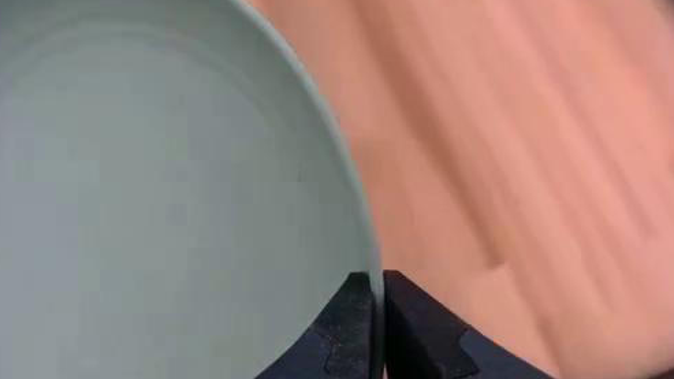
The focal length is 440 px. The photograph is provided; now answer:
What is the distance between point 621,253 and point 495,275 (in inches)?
4.03

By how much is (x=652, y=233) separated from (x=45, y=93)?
41.7cm

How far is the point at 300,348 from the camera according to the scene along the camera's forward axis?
66 millimetres

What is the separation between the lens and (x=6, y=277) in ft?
0.486

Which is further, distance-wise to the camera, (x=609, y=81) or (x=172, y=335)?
(x=609, y=81)

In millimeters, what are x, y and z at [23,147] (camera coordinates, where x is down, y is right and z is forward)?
(-14, -103, 146)

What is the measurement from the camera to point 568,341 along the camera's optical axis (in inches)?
13.35

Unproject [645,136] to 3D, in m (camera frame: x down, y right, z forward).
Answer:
(-0.046, 0.268, 0.384)

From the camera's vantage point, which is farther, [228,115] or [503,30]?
[503,30]

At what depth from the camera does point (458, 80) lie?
42.4cm

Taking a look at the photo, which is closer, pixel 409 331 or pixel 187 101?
pixel 409 331

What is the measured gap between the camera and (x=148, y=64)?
133mm

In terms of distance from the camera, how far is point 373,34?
1.483 ft

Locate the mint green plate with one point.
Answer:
(108, 197)

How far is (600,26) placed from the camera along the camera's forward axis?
0.423 metres

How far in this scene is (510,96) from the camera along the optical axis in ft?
1.351

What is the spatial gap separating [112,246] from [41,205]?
2.9 centimetres

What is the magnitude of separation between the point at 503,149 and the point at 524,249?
0.297 ft
